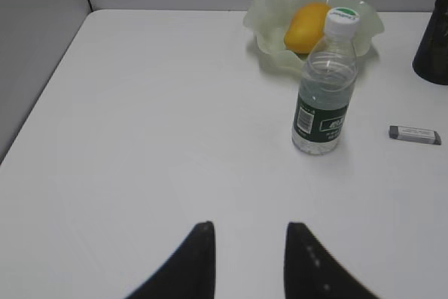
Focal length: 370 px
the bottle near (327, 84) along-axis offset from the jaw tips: 11.1in
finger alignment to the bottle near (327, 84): right by 3.3in and up by 0.1in
